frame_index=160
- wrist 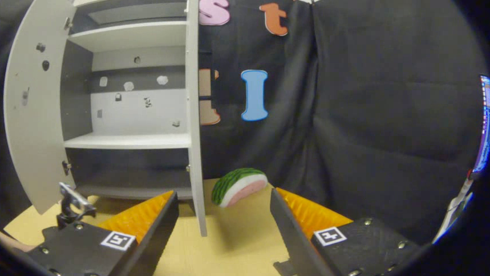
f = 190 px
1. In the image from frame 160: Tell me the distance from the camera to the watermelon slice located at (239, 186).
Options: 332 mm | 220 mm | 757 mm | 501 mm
757 mm
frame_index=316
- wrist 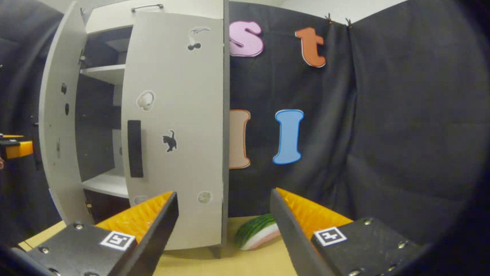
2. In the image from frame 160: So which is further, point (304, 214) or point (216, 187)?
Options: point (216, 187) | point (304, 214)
point (216, 187)
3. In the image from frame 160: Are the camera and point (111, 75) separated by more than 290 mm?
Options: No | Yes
Yes
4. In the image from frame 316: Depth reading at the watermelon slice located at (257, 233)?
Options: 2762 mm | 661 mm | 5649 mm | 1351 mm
661 mm
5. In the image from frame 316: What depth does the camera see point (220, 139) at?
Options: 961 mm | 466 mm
466 mm
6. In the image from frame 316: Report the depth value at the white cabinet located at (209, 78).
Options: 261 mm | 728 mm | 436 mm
436 mm
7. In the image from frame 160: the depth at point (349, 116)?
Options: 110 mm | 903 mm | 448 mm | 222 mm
903 mm
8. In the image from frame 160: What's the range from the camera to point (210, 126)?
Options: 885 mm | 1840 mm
885 mm
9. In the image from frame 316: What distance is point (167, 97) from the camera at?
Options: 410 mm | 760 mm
410 mm
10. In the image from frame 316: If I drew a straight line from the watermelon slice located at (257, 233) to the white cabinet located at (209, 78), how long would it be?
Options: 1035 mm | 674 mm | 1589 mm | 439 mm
674 mm
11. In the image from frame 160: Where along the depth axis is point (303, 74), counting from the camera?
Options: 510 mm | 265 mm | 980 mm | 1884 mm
980 mm
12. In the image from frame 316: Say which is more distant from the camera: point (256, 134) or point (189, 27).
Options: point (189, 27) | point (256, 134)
point (256, 134)
